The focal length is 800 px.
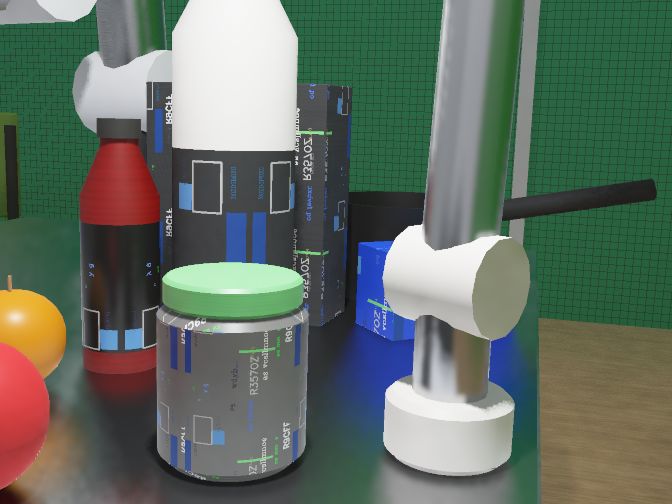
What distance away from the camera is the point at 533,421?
490 mm

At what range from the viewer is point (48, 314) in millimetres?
505

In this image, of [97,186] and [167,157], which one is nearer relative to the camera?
[97,186]

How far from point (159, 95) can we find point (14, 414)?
417 millimetres

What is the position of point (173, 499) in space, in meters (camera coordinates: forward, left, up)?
(0.375, 0.076, -0.116)

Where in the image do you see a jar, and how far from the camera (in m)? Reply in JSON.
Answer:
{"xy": [231, 370], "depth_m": 0.379}

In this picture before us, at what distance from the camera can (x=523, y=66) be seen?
2800 millimetres

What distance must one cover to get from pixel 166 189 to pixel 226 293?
367mm

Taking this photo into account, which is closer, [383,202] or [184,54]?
[184,54]

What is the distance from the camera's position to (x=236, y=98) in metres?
0.52

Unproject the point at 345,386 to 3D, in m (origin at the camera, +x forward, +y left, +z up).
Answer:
(0.541, -0.006, -0.091)

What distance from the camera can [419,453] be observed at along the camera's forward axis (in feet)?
1.35

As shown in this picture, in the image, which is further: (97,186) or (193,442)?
(97,186)

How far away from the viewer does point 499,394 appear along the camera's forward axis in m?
0.43

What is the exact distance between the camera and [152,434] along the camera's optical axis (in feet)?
1.47

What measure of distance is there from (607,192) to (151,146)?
0.45 m

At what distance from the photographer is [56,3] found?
724mm

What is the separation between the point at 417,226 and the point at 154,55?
556 mm

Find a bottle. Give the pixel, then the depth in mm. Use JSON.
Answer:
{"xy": [119, 254], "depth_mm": 535}
